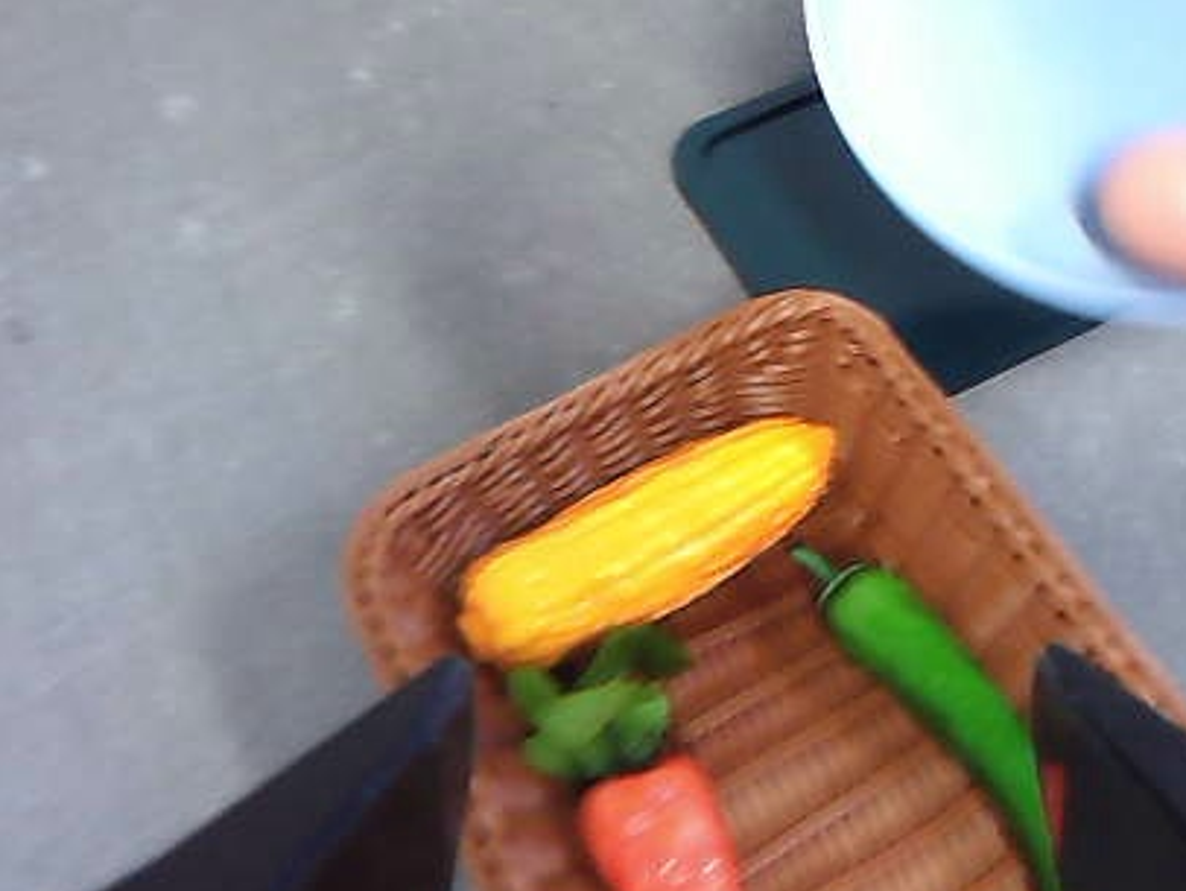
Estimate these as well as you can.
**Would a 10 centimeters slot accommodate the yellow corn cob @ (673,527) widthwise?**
yes

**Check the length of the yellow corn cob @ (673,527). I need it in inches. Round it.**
5 inches

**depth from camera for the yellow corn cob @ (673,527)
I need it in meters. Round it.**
0.43 meters

